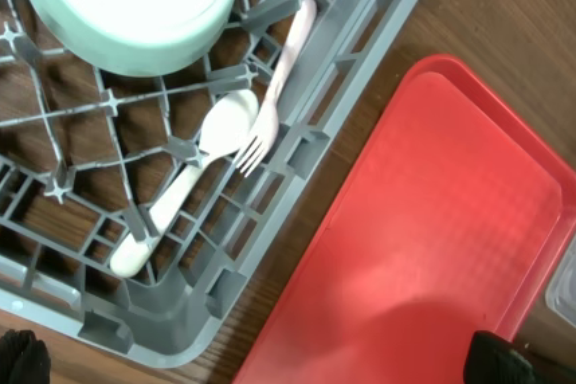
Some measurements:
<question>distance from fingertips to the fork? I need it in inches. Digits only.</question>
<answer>9.5</answer>
